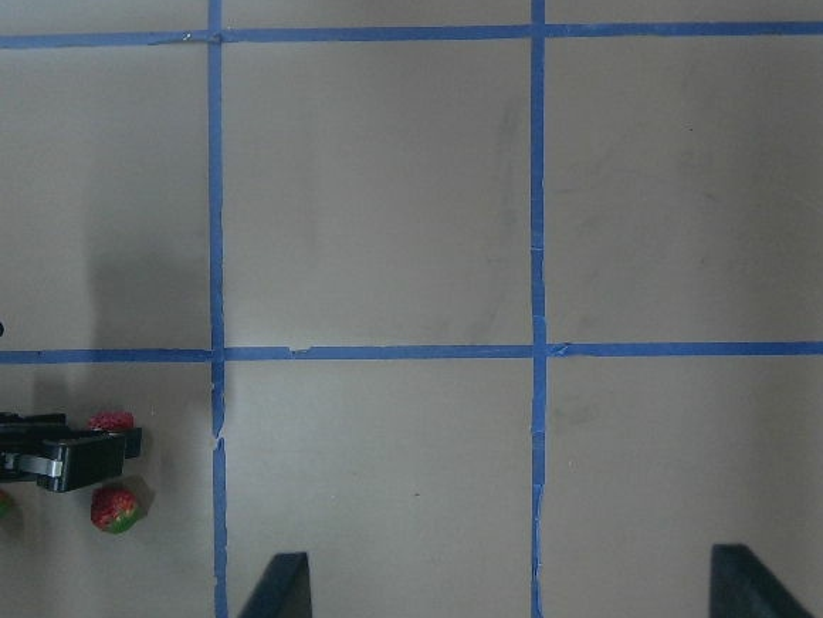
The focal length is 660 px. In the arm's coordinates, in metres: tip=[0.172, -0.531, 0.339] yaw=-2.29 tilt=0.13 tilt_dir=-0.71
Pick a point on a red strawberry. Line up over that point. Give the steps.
Red strawberry: pixel (115, 506)
Going straight down, the gripper lands at: (479, 416)
Gap right in the image: about -0.268 m
Gap up in the image: about -0.057 m
Image right, in the arm's axes = (cos(yaw), sin(yaw)) = (cos(-2.29), sin(-2.29)) = (-0.659, -0.752)
Image up, in the arm's axes = (-sin(yaw), cos(yaw)) = (0.752, -0.659)
Move = gap right * image right + gap up * image up = -0.268 * (-0.659, -0.752) + (-0.057) * (0.752, -0.659) = (0.134, 0.239) m
New position = tip + move = (0.172, -0.531) + (0.134, 0.239) = (0.306, -0.292) m
Distance to move = sqrt(0.134^2 + 0.239^2) = 0.274 m
Lined up to begin with (within 0.02 m)? 0.274 >= 0.02, so no
